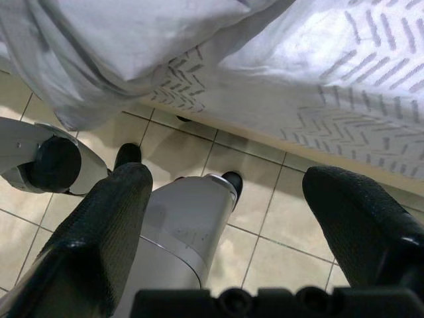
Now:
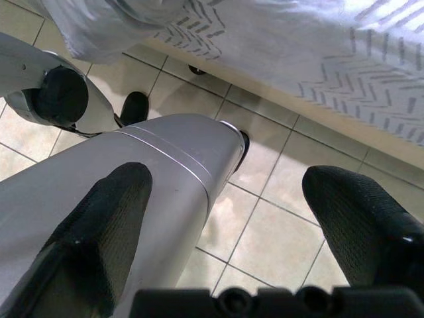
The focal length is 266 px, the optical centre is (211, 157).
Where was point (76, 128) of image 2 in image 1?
[70, 191]
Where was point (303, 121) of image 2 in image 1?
[291, 157]
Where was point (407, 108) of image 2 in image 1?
[383, 145]
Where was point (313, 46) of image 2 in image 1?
[287, 100]
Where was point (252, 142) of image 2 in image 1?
[244, 181]
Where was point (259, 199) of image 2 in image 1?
[258, 237]
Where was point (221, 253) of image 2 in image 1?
hidden
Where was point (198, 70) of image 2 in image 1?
[185, 119]
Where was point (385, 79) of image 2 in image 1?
[357, 123]
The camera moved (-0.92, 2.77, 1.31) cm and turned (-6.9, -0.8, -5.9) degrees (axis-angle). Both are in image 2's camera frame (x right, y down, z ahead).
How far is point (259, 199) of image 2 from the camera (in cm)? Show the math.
In image 1: (258, 237)
Lens distortion: small
Corrected for the turn = (258, 237) rotated by (6.9, 0.8, 5.9) degrees = (254, 208)
Shift in y = 208 − 199 = 9 px, too small to triangulate
Depth ≈ 68.6 cm
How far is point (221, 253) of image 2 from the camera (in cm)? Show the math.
In image 1: hidden, so can't triangulate
Depth ≈ 69.7 cm
